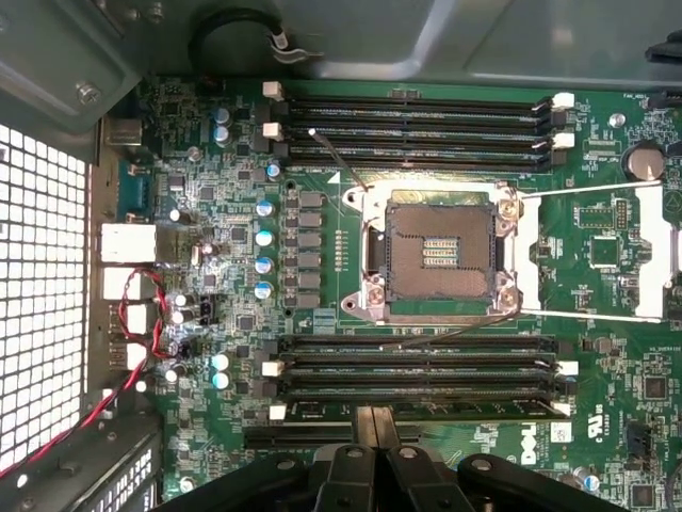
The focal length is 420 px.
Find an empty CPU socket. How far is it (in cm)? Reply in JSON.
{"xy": [436, 253], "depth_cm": 22.4}
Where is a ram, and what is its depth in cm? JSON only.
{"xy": [469, 408], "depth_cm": 20.8}
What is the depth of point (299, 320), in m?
0.221
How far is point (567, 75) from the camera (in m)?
0.218
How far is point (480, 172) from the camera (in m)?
0.227
